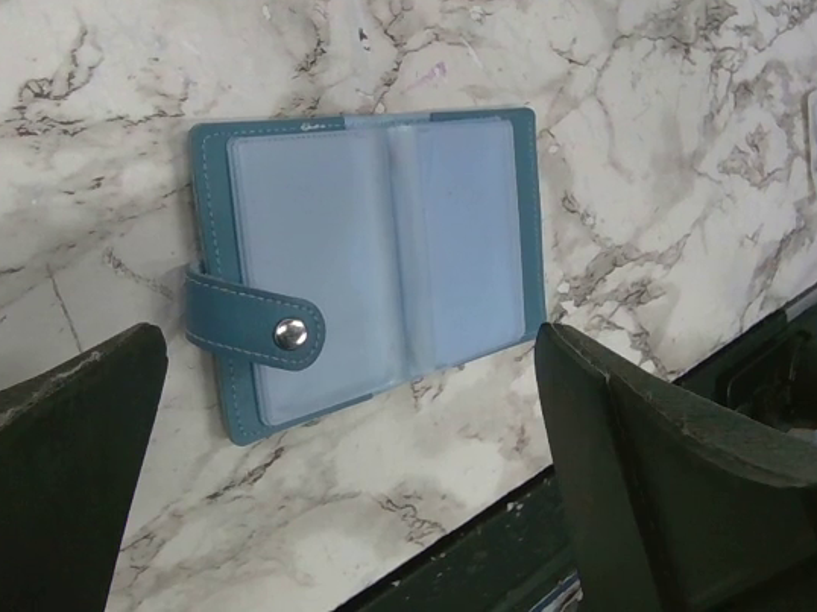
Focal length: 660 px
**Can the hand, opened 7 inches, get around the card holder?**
yes

